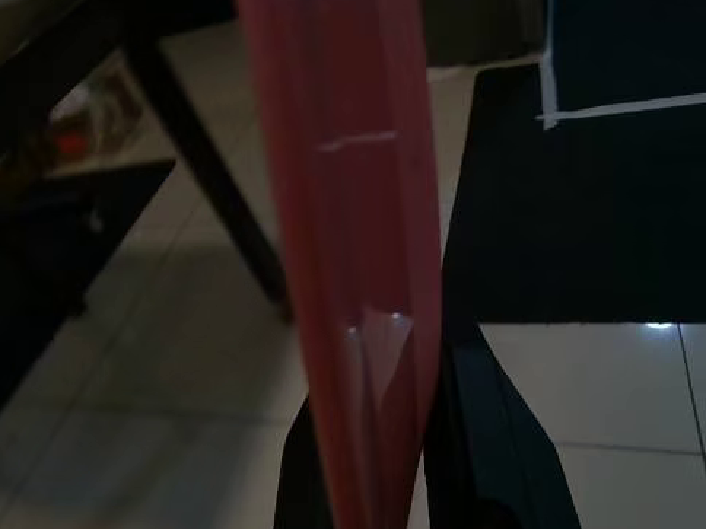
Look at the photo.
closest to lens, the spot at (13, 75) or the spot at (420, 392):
The spot at (420, 392).
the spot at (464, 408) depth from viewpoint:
7.6 cm.
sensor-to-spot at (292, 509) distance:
7.1 cm.
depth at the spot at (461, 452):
7.3 cm.
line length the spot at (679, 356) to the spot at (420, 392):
91.3 cm.
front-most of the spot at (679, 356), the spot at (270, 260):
The spot at (679, 356).
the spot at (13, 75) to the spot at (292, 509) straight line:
65.2 cm.
